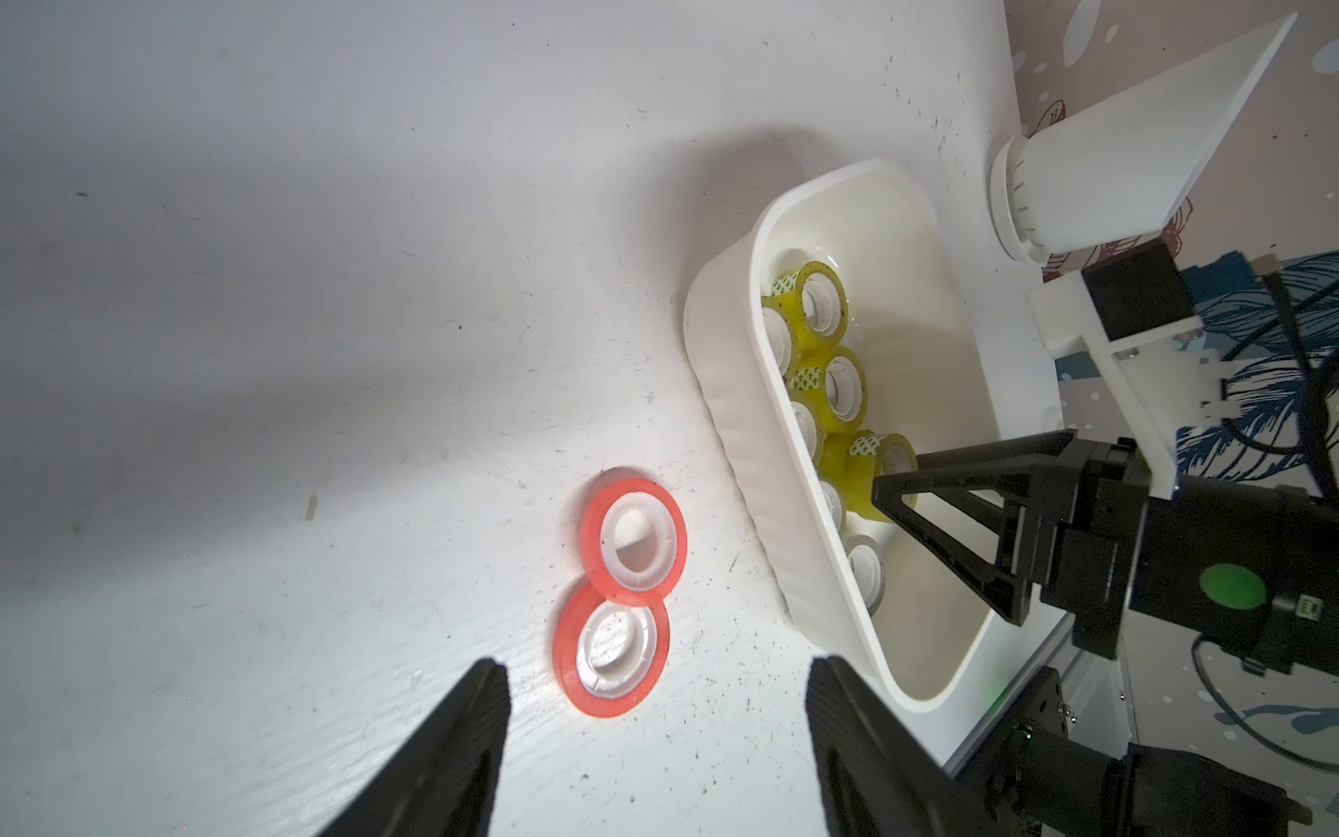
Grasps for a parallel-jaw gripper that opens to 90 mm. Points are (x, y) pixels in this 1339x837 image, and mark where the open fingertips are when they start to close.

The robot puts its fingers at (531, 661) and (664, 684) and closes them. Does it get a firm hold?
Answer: Yes

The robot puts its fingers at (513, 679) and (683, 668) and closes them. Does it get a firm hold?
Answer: Yes

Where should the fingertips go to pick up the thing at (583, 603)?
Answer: [[552, 562], [683, 580]]

